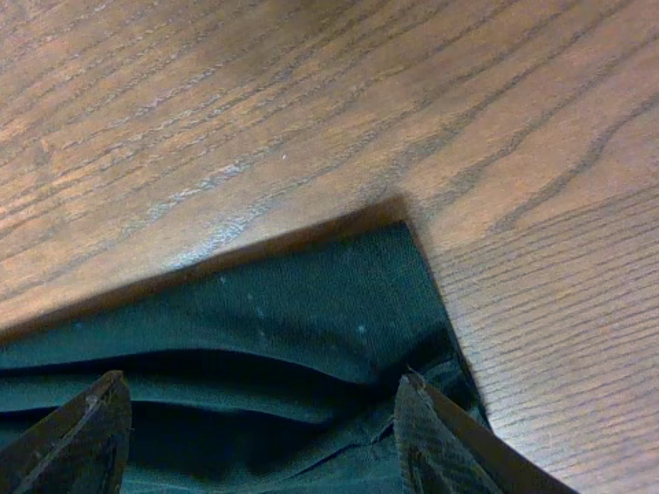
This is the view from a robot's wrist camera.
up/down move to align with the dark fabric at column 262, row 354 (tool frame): down 59 mm
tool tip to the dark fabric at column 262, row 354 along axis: 92 mm
